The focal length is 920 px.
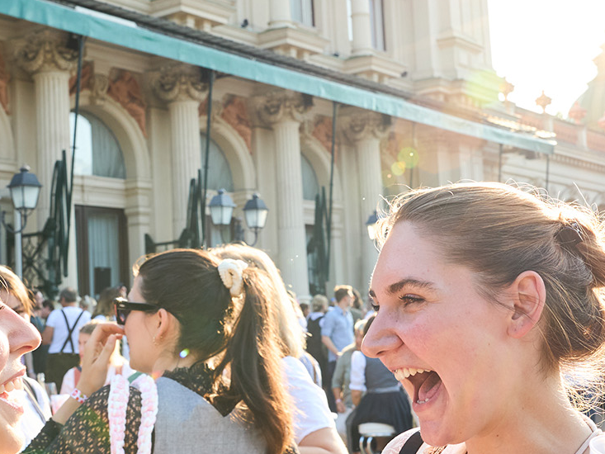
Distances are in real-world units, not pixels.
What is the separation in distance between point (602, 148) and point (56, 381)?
31192 mm

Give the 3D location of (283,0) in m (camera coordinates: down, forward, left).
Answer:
(-5.11, 20.91, 0.42)

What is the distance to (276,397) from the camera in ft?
9.23

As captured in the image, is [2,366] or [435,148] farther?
[435,148]

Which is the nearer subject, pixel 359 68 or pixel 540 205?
pixel 540 205

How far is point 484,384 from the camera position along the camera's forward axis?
5.48ft

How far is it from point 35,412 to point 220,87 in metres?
16.1

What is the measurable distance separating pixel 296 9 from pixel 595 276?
2216cm

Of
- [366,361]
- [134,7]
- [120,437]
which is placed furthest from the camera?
[134,7]

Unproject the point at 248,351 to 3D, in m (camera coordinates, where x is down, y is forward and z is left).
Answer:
(0.39, 2.86, 0.17)

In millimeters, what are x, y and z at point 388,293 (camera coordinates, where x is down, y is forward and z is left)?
(126, 1735, -162)

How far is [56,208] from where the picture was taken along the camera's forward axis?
1447cm

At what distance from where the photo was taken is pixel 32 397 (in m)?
4.45

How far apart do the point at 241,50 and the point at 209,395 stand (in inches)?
608

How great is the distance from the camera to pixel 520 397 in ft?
5.64

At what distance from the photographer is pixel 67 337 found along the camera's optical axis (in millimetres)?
10593

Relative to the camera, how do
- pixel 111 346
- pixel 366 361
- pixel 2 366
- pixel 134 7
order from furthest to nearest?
pixel 134 7 > pixel 366 361 > pixel 111 346 > pixel 2 366

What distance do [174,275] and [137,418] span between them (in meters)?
0.55

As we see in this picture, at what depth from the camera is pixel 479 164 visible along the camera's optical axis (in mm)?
25668

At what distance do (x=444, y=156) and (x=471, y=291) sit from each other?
925 inches

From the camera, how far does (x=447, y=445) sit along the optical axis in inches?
69.2

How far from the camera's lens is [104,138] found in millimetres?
18309

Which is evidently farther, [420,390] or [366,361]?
[366,361]
